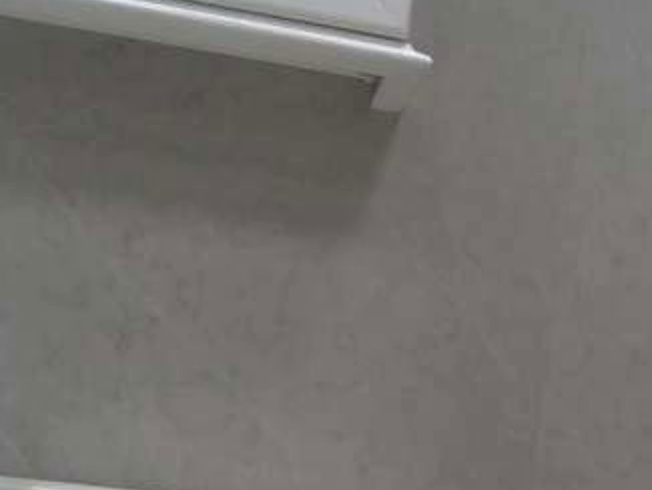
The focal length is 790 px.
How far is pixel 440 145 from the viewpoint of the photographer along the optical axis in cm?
71.9

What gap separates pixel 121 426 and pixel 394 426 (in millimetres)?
238

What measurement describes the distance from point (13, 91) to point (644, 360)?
61.2 cm

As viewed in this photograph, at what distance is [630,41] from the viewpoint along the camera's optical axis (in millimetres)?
742

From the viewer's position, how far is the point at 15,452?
0.663 metres

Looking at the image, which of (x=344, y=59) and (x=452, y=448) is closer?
(x=344, y=59)

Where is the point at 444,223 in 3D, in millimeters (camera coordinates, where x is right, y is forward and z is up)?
(108, 713, 18)

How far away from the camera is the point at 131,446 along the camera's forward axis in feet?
2.201

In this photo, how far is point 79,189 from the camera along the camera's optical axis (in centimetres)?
69.1

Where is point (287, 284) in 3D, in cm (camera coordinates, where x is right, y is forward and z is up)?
(-3.3, 69.6, -3.6)

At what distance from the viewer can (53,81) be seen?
698 mm

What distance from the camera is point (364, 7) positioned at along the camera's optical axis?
0.611 metres

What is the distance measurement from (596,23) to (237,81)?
0.339 m

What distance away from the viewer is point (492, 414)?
69.8cm

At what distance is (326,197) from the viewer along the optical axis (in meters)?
0.707

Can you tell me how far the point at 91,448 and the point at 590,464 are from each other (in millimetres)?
452

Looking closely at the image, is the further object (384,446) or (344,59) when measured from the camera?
(384,446)

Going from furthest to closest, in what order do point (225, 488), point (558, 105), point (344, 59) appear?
1. point (558, 105)
2. point (225, 488)
3. point (344, 59)

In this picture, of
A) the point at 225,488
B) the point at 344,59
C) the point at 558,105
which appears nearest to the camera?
the point at 344,59

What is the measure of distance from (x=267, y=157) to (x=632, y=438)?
16.85 inches

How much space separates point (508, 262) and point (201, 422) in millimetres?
312

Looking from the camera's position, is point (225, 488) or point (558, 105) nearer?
point (225, 488)

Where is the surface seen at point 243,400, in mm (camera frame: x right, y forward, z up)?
(-72, 682, -137)
